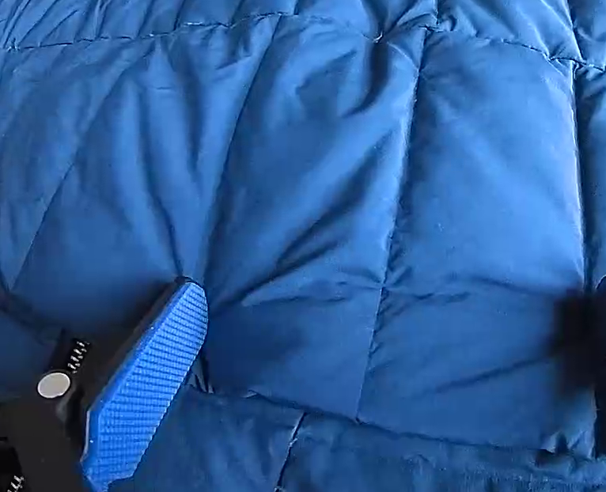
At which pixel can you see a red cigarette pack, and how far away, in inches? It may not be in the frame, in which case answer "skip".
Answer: skip
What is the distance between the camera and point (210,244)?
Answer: Approx. 4.7 inches.
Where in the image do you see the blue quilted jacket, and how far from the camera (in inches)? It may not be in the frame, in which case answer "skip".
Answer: (369,118), 4.9 inches
